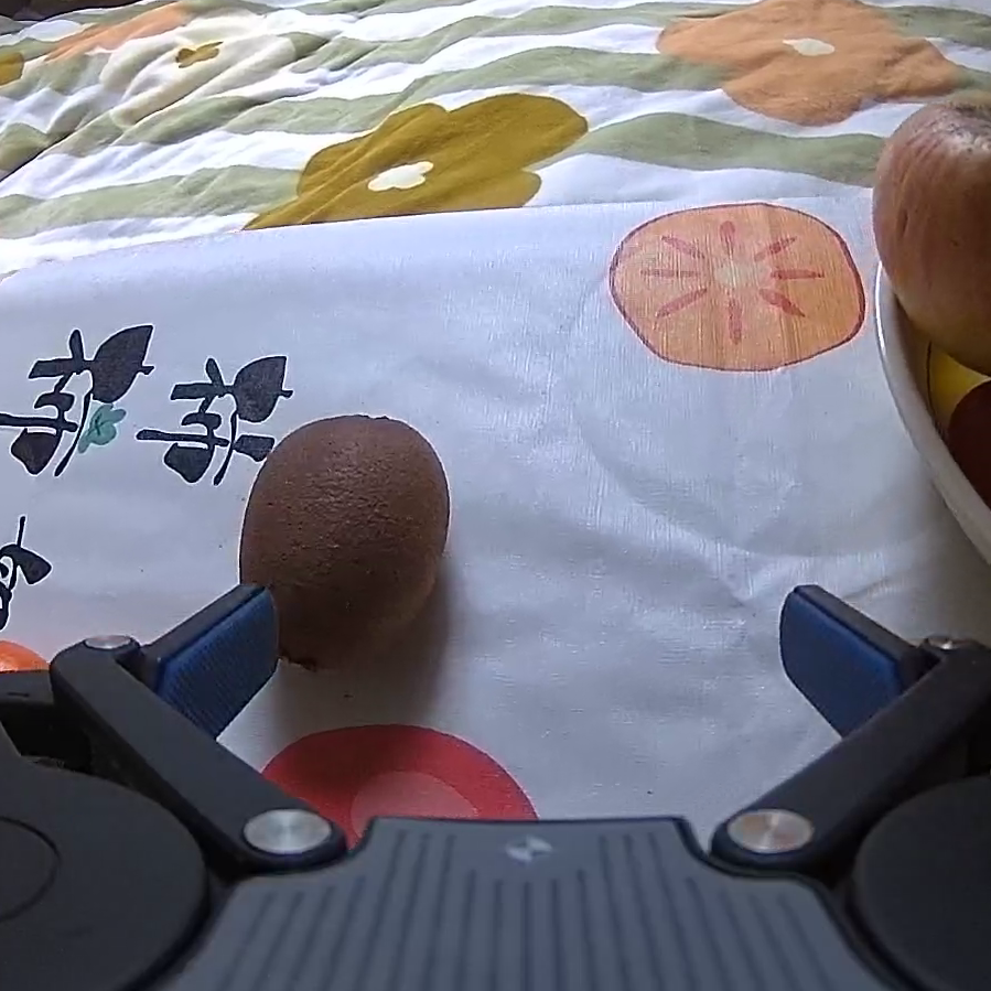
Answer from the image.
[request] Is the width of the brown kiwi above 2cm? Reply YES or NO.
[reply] YES
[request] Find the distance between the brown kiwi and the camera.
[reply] around 17.5cm
